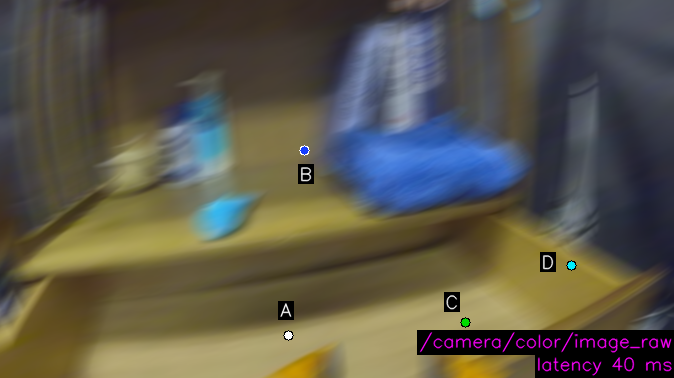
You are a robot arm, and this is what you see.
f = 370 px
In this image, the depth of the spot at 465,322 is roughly 0.335 metres.
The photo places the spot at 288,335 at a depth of 0.345 metres.
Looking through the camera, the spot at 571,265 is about 0.278 metres away.
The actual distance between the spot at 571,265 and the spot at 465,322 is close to 0.126 metres.
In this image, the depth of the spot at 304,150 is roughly 0.672 metres.
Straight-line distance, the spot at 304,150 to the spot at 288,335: 0.410 metres.
